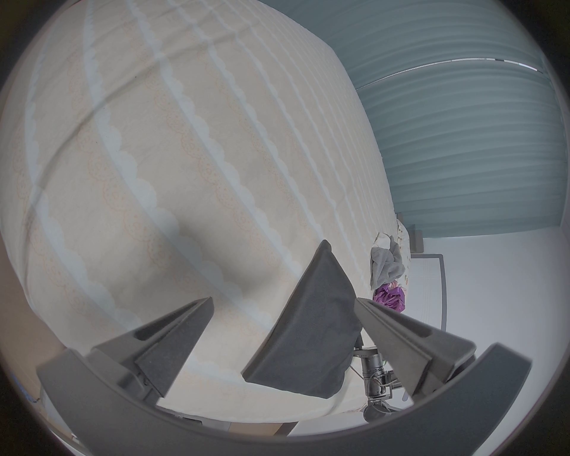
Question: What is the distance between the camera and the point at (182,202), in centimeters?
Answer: Maybe 11.2cm.

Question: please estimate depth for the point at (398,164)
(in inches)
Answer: About 46.6in from the camera.

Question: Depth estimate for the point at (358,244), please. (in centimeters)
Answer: Roughly 38.7cm.

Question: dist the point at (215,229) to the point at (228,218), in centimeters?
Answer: Approximately 1.7cm.

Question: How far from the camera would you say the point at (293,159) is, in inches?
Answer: 8.5in.

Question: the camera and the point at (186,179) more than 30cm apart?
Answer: no

